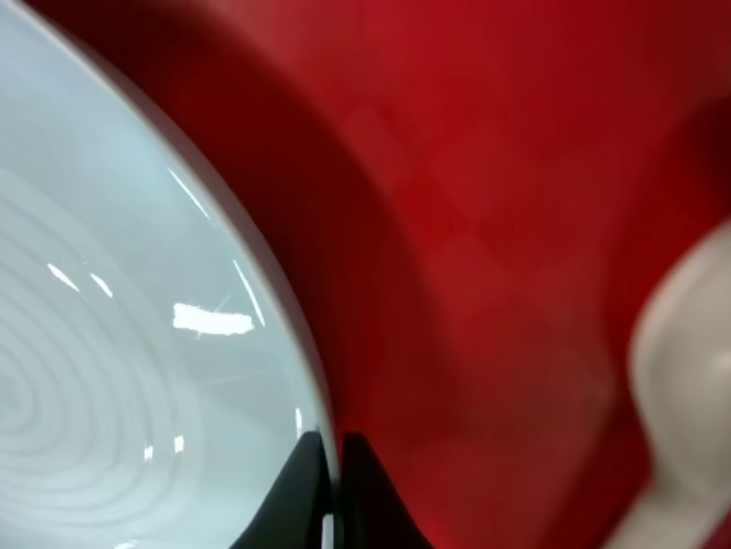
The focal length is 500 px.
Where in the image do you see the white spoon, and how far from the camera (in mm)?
(718, 380), 81 mm

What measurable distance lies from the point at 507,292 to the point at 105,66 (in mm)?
76

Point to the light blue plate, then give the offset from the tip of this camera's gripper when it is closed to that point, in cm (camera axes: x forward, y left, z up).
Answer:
(31, 305), offset (0.5, 6.4, 2.8)

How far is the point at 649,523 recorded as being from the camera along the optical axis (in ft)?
0.314

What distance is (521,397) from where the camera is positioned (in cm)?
9.3

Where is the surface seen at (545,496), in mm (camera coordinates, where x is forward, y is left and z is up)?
(103, -37, -45)

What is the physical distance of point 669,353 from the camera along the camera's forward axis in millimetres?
82

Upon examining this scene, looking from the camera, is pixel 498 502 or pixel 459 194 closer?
pixel 459 194

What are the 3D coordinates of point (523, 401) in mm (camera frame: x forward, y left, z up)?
(94, -29, -24)

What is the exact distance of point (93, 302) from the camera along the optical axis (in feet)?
0.317

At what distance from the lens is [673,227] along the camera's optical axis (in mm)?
76

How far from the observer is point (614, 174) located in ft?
0.242

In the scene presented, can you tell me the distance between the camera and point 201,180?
82mm

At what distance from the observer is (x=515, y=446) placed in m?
0.098

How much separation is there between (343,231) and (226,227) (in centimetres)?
2.1

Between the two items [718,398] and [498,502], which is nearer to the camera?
[718,398]

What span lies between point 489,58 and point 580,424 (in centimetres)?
6.7
